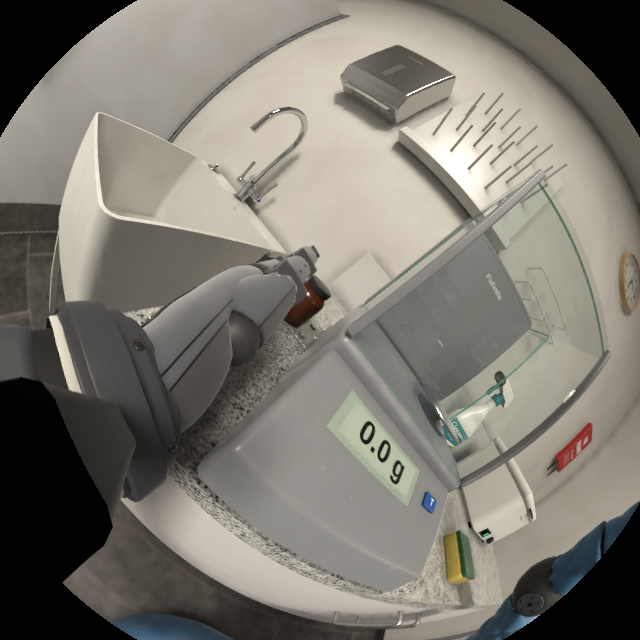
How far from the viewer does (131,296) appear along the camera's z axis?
0.314 meters

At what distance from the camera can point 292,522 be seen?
0.079 metres

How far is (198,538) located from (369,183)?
2.964ft

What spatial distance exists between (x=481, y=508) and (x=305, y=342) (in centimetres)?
64.7

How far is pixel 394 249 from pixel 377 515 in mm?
663

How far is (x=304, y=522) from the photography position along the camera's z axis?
8.0 centimetres

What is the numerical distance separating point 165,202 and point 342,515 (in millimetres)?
1046

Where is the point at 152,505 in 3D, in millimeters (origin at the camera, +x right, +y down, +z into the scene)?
(-234, 259, 167)

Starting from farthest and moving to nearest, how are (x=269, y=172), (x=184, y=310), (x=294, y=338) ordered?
(x=269, y=172)
(x=294, y=338)
(x=184, y=310)

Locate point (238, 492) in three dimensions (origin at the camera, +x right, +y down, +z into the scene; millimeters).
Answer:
(-39, 83, 79)

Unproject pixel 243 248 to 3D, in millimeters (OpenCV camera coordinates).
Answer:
(-180, -168, 482)

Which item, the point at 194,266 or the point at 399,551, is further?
the point at 194,266

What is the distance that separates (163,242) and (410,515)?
1.465 ft

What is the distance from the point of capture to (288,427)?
10.4 centimetres

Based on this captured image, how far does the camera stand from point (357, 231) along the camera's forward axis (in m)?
0.653

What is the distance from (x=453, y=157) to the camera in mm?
506

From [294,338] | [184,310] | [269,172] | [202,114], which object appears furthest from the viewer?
[202,114]

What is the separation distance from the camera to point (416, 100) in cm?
42.8

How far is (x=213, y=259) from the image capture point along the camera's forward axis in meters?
0.434

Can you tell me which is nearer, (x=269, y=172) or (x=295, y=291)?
(x=295, y=291)

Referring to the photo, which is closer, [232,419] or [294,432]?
[294,432]

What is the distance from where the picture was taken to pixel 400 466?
0.132 m

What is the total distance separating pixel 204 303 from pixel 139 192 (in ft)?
2.956
